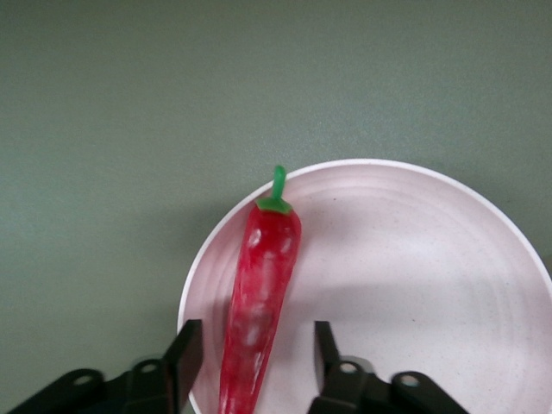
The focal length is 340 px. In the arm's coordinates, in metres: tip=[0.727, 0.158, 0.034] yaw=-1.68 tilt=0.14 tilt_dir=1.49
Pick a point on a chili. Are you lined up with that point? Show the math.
Chili: at (260, 294)
Where the gripper would land: (263, 323)
Error right in the picture: about -0.002 m
Error up in the picture: about 0.016 m
Picture right, in the arm's axes = (cos(yaw), sin(yaw)) = (cos(-1.68), sin(-1.68)) = (-0.109, -0.994)
Picture up, in the arm's axes = (-sin(yaw), cos(yaw)) = (0.994, -0.109)
Move = error right * picture right + error up * picture up = -0.002 * (-0.109, -0.994) + 0.016 * (0.994, -0.109) = (0.016, 0.000) m
Target = tip + move = (0.727, 0.158) + (0.016, 0.000) = (0.743, 0.158) m
Distance to move = sqrt(0.016^2 + 0.000^2) = 0.016 m
Lined up (within 0.02 m)? 0.016 < 0.02, so yes
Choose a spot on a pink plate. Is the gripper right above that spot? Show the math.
Pink plate: at (414, 260)
Where the gripper would land: (263, 323)
Error right in the picture: about 0.082 m
Error up in the picture: about 0.030 m
Picture right, in the arm's axes = (cos(yaw), sin(yaw)) = (cos(-1.68), sin(-1.68)) = (-0.109, -0.994)
Picture up, in the arm's axes = (-sin(yaw), cos(yaw)) = (0.994, -0.109)
Move = error right * picture right + error up * picture up = 0.082 * (-0.109, -0.994) + 0.030 * (0.994, -0.109) = (0.021, -0.085) m
Target = tip + move = (0.727, 0.158) + (0.021, -0.085) = (0.748, 0.073) m
Distance to move = sqrt(0.021^2 + (-0.085)^2) = 0.088 m
Lined up (within 0.02 m)? 0.088 >= 0.02, so no
